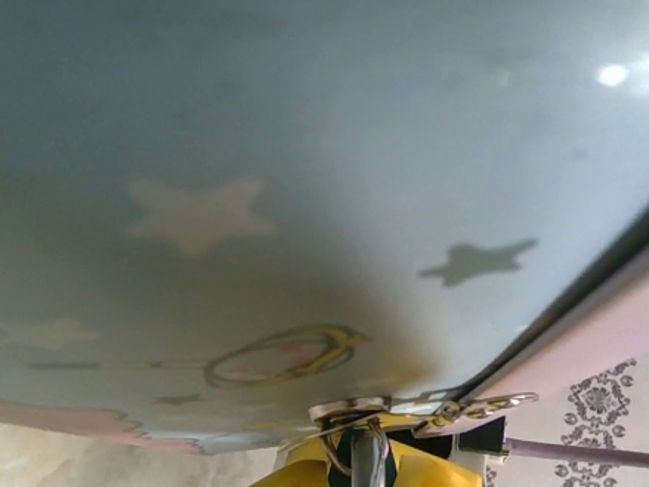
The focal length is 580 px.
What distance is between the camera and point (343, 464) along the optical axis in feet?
0.28

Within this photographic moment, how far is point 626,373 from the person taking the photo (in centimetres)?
65.9

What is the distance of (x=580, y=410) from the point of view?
65.2 cm

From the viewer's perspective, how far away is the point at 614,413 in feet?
2.12

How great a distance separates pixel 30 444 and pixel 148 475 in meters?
0.10

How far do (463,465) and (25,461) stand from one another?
0.456ft

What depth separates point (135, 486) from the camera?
24.0 centimetres

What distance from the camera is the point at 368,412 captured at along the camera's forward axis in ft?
0.28

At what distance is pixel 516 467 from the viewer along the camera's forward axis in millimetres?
640

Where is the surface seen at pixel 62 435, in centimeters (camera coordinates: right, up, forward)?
(-8.0, -5.9, 17.7)

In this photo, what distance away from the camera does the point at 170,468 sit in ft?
0.91

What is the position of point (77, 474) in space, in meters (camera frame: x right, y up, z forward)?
(-0.082, -0.076, 0.191)
